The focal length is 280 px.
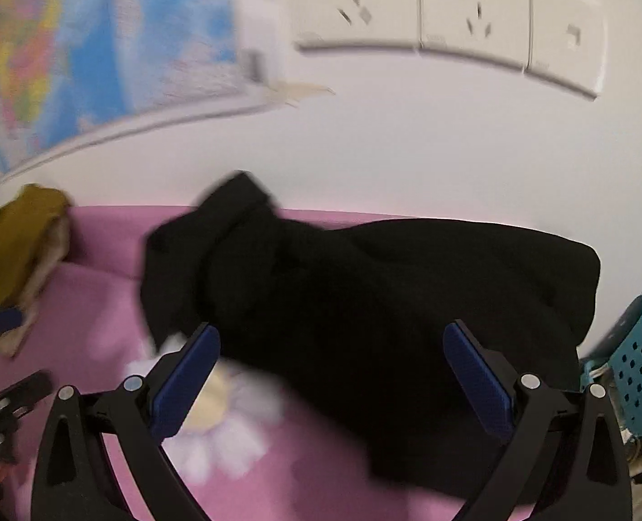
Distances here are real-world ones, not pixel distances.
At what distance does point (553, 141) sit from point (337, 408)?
0.850 ft

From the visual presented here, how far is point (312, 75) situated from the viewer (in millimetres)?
170

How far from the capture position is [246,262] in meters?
0.19

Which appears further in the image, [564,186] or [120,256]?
[120,256]

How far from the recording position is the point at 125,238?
294 millimetres

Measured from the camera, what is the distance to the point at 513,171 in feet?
0.60

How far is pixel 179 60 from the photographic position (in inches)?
6.58

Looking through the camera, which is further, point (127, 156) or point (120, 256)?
point (120, 256)

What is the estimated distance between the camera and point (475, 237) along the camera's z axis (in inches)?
8.08

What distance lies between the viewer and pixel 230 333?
0.19m

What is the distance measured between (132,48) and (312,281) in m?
0.27

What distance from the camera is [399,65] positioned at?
154 millimetres

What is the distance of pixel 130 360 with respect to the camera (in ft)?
0.70

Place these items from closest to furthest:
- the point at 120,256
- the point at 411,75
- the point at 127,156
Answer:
the point at 411,75 → the point at 127,156 → the point at 120,256

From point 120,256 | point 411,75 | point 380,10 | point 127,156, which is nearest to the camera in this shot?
point 380,10

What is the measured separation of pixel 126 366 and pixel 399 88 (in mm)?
333

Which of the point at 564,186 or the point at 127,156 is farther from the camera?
the point at 127,156

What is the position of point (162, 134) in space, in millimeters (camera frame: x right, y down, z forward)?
(-153, -119, 218)

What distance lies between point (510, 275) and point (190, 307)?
0.808ft

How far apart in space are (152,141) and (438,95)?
0.26 metres

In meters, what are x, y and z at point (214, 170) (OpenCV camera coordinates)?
(-0.100, -0.083, 0.240)

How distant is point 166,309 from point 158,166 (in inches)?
6.02

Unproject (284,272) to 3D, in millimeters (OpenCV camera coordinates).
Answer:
(-24, 8, 189)
